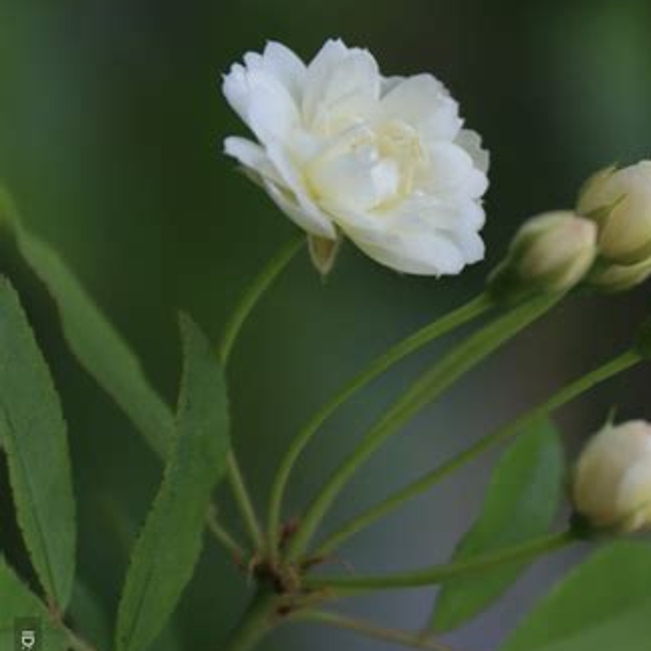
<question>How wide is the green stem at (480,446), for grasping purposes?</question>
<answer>0.1 centimeters</answer>
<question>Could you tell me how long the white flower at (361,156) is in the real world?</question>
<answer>2.8 centimeters</answer>
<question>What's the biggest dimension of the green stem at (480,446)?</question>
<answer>3.4 centimeters</answer>
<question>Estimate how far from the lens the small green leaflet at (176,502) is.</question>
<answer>24.6 centimeters</answer>
